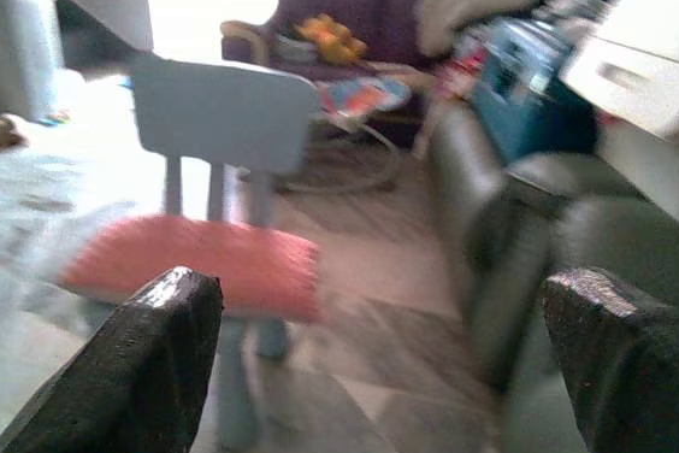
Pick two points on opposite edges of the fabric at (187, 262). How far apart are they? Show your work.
Real span ≈ 40.1 cm
Endpoints: (82, 252), (317, 276)
Span in the image = √((317 - 82)² + (276 - 252)²) = 236 px
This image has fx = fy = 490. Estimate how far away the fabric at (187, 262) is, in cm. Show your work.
Depth = focal length · real span / span in the image = 490 · 40.1 / 236 = 83.3 cm
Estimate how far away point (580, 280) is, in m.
0.09
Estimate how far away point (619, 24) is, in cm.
77.5
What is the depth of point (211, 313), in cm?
9.5
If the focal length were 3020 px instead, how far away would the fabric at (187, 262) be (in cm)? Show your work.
Depth = focal length · real span / span in the image = 3020 · 40.1 / 236 = 513.1 cm
